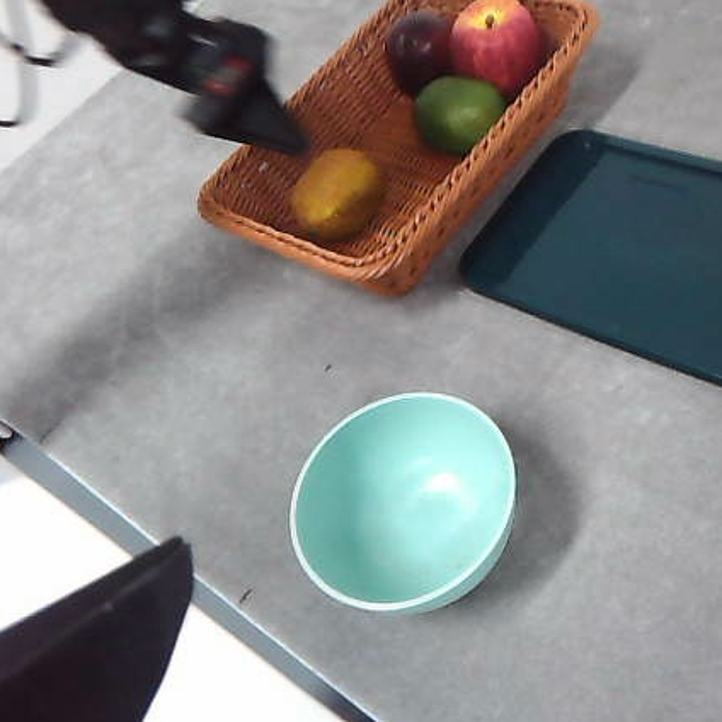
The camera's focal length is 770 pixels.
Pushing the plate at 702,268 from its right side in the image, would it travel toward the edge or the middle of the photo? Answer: The middle
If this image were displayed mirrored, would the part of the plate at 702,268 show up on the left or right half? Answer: Left
